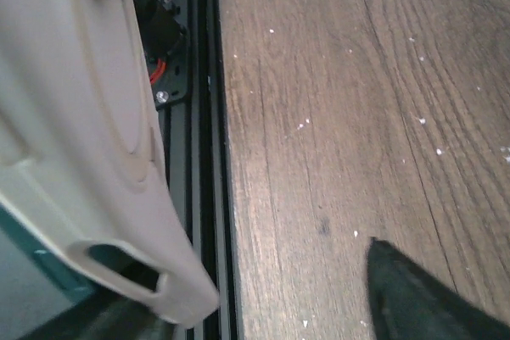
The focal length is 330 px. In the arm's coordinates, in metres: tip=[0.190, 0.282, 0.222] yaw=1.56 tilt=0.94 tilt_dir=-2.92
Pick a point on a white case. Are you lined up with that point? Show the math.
White case: pixel (83, 181)
Going straight down, the gripper lands at: (350, 289)
Error right in the image: about -0.007 m
Error up in the image: about 0.004 m
Image right, in the arm's axes = (cos(yaw), sin(yaw)) = (cos(1.56), sin(1.56)) = (0.011, 1.000)
Image up, in the arm's axes = (-sin(yaw), cos(yaw)) = (-1.000, 0.011)
Move = error right * image right + error up * image up = -0.007 * (0.011, 1.000) + 0.004 * (-1.000, 0.011) = (-0.004, -0.007) m
Target = tip + move = (0.190, 0.282) + (-0.004, -0.007) = (0.186, 0.275) m
Length of the move = sqrt((-0.004)^2 + (-0.007)^2) = 0.008 m
Lined up (within 0.02 m)? 0.008 < 0.02, so yes
